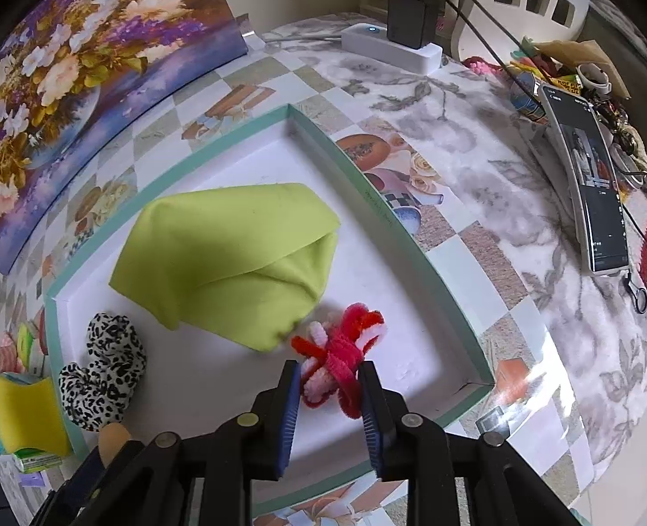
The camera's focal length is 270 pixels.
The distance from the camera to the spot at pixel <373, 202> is 15.6 centimetres.
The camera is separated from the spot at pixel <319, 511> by 11.4 centimetres.
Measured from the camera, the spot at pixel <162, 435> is 6.0 centimetres away.
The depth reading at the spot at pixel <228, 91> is 25.3 centimetres.
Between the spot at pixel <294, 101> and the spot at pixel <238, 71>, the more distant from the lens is the spot at pixel <238, 71>.
